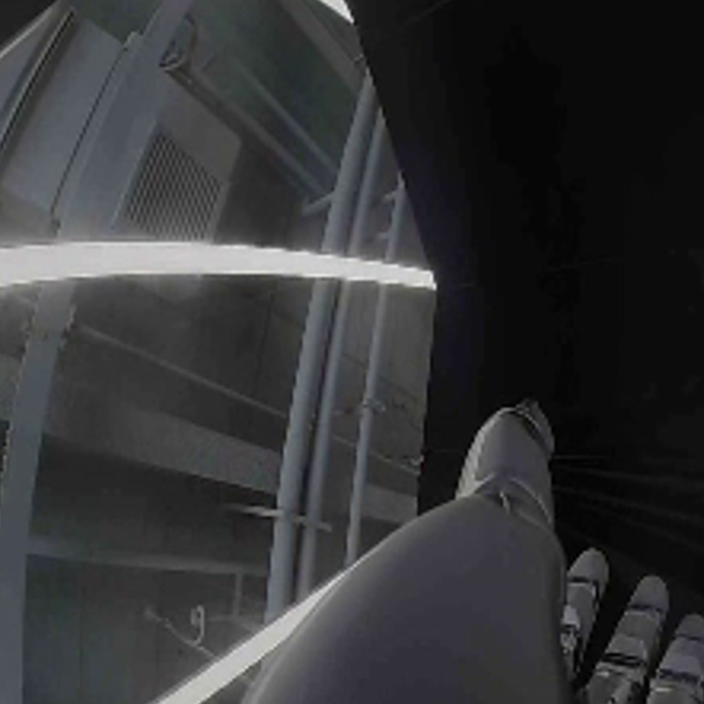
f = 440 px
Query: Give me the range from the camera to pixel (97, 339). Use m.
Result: about 2.19m
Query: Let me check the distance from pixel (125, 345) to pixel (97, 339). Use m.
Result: about 0.17m
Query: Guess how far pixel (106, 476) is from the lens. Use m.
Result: about 2.22m
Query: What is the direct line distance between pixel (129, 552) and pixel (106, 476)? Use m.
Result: about 0.38m
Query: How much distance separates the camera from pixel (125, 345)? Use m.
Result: about 2.32m
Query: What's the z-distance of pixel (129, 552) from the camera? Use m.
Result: about 2.30m
